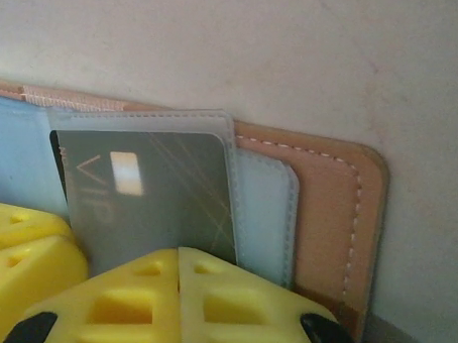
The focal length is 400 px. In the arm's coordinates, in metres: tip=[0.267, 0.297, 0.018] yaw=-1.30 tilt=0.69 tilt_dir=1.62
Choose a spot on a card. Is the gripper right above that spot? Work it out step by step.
Card: pixel (155, 184)
Going straight down, the gripper lands at: (195, 256)
Error right in the image ≈ -0.007 m
Error up in the image ≈ 0.020 m
Image right, in the arm's axes = (cos(yaw), sin(yaw)) = (cos(-1.30), sin(-1.30)) = (0.267, -0.964)
Image up, in the arm's axes = (-sin(yaw), cos(yaw)) = (0.964, 0.267)
Move = error right * image right + error up * image up = -0.007 * (0.267, -0.964) + 0.020 * (0.964, 0.267) = (0.017, 0.012) m
Goal = tip + move = (0.267, 0.297) + (0.017, 0.012) = (0.284, 0.309) m
Length of the move = sqrt(0.017^2 + 0.012^2) = 0.021 m
Lined up (within 0.02 m)? 0.021 >= 0.02, so no
